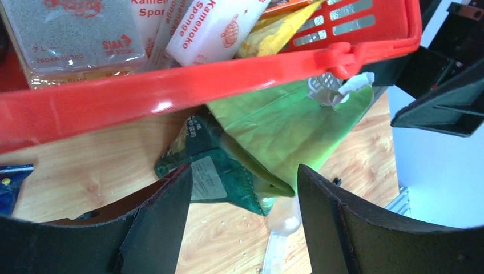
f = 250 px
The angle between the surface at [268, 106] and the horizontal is 31 deg.
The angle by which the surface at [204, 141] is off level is 72 deg.
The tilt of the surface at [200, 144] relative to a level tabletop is 71 deg.
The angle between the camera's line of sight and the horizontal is 53 deg.
